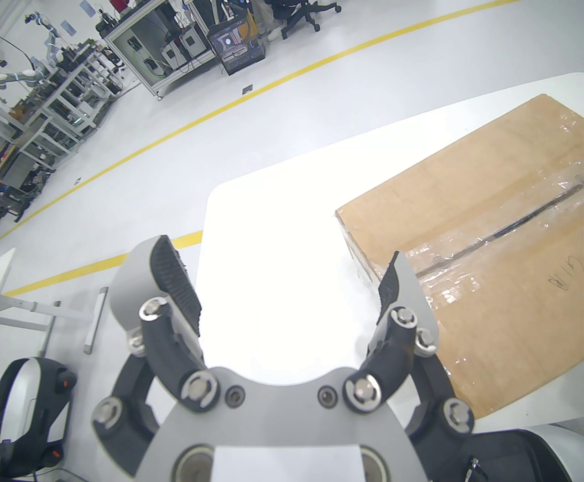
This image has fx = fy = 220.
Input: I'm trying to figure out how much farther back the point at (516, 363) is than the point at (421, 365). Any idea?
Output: 0.3 ft
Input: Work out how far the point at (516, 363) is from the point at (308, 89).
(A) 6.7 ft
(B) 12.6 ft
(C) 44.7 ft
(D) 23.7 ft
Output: (A) 6.7 ft
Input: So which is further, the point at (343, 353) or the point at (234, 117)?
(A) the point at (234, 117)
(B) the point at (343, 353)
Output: (A) the point at (234, 117)
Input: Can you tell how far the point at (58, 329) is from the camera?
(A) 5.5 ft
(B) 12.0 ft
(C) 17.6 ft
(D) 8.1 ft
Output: (A) 5.5 ft
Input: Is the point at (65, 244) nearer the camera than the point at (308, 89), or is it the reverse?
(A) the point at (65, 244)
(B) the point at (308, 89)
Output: (B) the point at (308, 89)
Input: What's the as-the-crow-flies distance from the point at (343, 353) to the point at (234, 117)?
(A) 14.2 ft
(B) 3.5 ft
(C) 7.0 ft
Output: (C) 7.0 ft
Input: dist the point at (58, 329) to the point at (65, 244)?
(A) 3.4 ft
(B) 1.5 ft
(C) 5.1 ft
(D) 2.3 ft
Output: (A) 3.4 ft
